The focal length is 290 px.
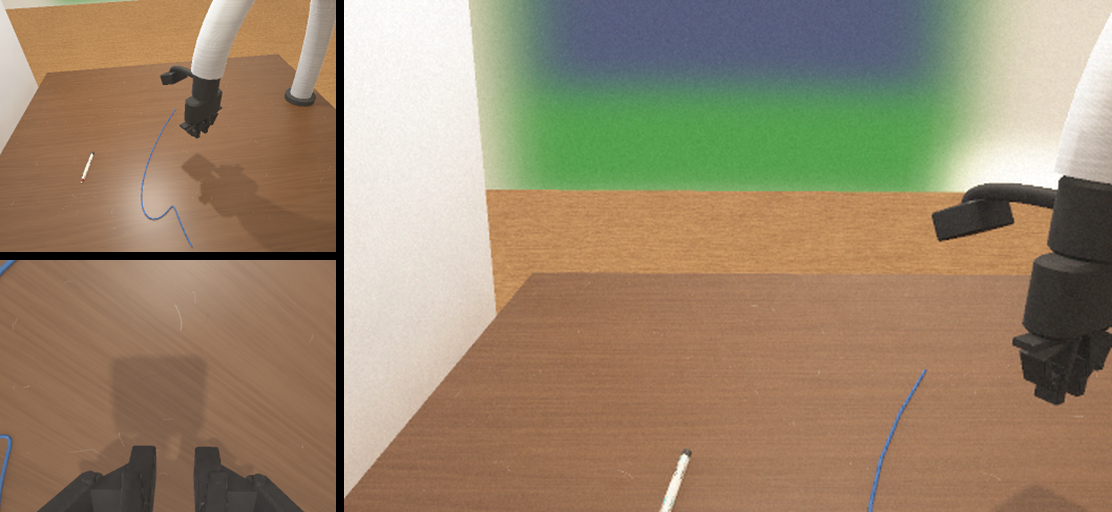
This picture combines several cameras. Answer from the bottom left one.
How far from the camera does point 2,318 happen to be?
0.195 m

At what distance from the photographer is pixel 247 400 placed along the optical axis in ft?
0.676

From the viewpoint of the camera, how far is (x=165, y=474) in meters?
0.242

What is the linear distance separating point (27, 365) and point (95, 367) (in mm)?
49

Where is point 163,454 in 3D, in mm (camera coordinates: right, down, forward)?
(-3, 55, 233)

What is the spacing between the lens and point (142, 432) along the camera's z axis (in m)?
0.225

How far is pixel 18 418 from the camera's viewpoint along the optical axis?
0.752 feet

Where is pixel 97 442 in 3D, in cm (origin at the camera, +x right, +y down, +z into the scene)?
(-5.6, 4.5, 23.3)

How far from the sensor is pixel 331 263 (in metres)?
0.163

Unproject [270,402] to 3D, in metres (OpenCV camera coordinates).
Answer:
(0.075, 0.012, 0.205)

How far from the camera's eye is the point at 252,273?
0.554 ft

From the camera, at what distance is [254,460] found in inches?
9.01

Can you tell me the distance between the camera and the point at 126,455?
237mm

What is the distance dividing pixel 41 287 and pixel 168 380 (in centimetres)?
10.0
